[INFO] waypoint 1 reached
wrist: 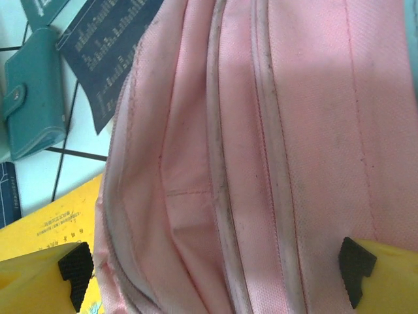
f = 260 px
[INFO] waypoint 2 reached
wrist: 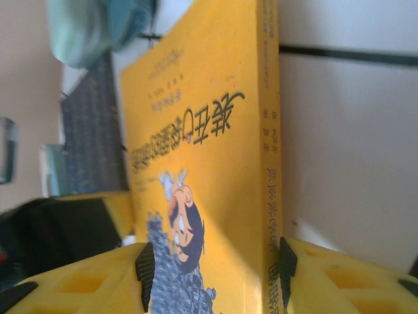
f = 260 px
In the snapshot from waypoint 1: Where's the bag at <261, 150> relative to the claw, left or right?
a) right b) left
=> a
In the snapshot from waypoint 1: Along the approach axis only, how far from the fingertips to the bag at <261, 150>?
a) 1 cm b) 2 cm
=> b
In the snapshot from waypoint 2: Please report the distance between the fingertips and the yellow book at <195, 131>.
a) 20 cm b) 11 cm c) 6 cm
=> c
